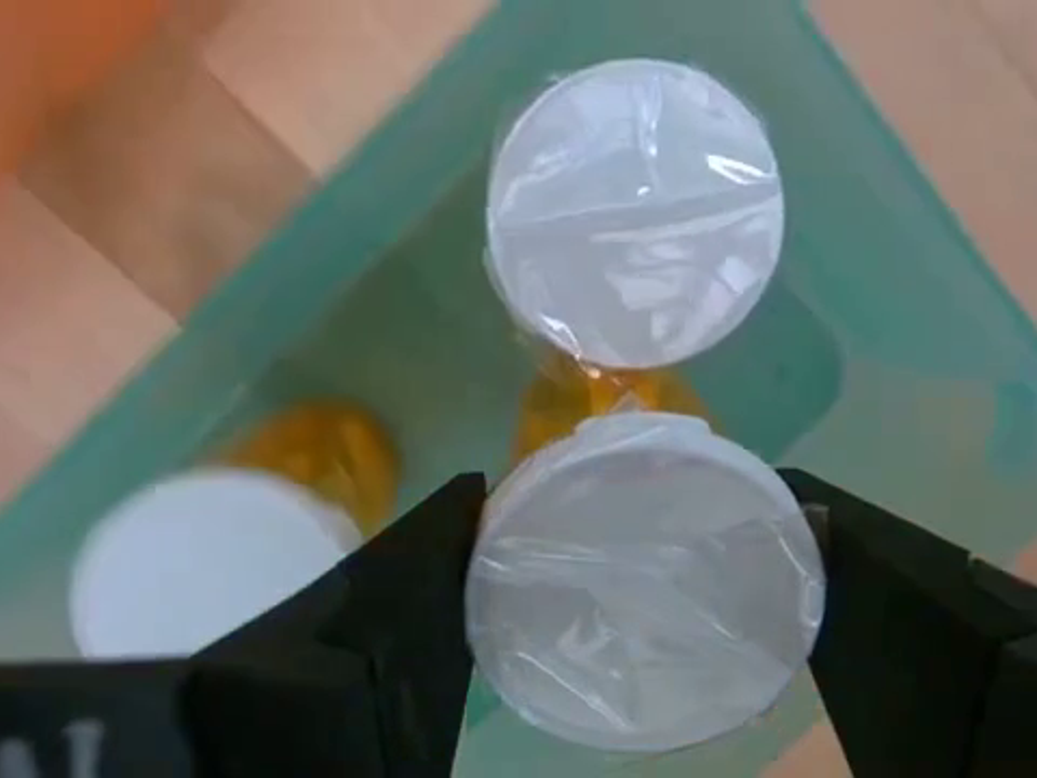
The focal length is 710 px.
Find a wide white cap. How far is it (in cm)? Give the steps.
Pixel: (636, 182)
Opposite edges: (635, 61), (635, 366)
Size in pixels = 366 − 61 = 305 px
True size ≈ 4.0 cm
Depth = focal length × true size ÷ size in pixels = 710 × 4.0 ÷ 305 = 9.3 cm
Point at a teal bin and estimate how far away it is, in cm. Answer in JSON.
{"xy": [889, 381], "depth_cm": 18.9}
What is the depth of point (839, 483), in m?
0.194
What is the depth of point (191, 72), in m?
0.155
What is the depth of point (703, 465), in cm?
7.9
